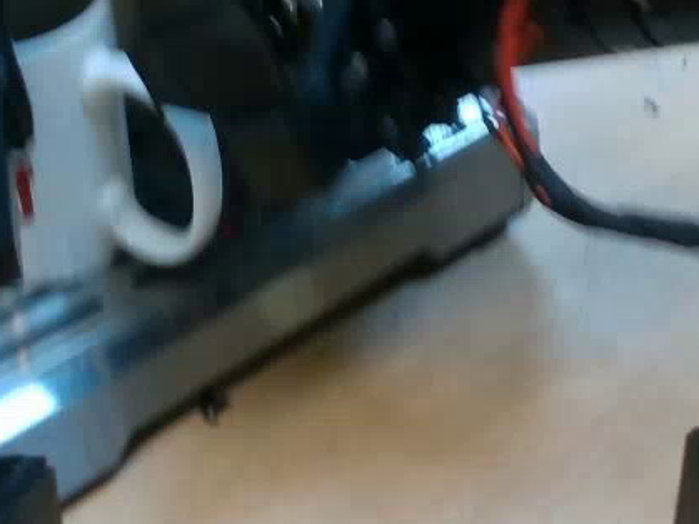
I want to know how far the pale wooden table near (457, 416) is from the espresso machine near (291, 281).
a: 28 centimetres
b: 5 centimetres
c: 9 centimetres
d: 16 centimetres
=> c: 9 centimetres
I want to know how far point (539, 264) is from point (132, 244).
a: 9 centimetres
b: 20 centimetres
=> b: 20 centimetres
I want to know how far point (222, 513) is from point (124, 321).
a: 8 centimetres
b: 4 centimetres
c: 15 centimetres
=> a: 8 centimetres
I want to know how far point (404, 284) is from point (147, 408).
a: 14 centimetres
b: 30 centimetres
c: 7 centimetres
d: 63 centimetres
=> a: 14 centimetres
Can you tell how far the pale wooden table near (457, 416) is from the camera?
a: 86 centimetres
b: 19 centimetres
c: 40 centimetres
d: 9 centimetres
=> c: 40 centimetres
Camera-to-espresso machine near (291, 281) range?
a: 39 centimetres
b: 25 centimetres
=> a: 39 centimetres
